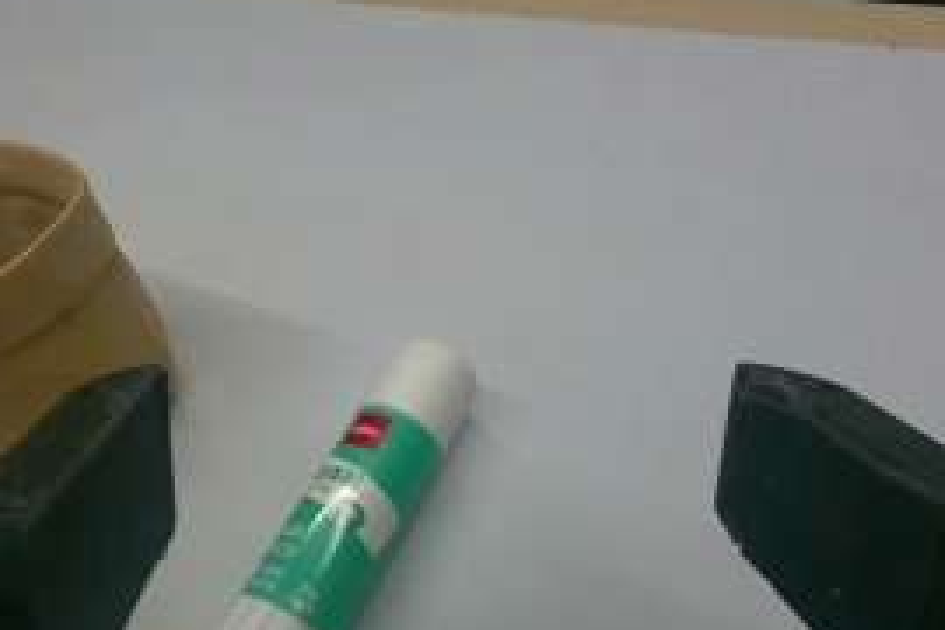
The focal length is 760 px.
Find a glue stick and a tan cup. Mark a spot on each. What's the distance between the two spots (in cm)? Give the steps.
Glue stick: at (299, 607), depth ≈ 15.9 cm
Tan cup: at (5, 313), depth ≈ 16.8 cm
Gap across the image ≈ 9.1 cm
Depth gap = 16.8 - 15.9 = 0.9 cm
Total distance = sqrt(gap across the image^2 + depth gap^2) = sqrt(9.1^2 + 0.9^2) = 9.1 cm
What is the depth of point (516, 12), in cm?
42.6
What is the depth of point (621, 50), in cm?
34.5
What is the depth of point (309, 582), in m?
0.162
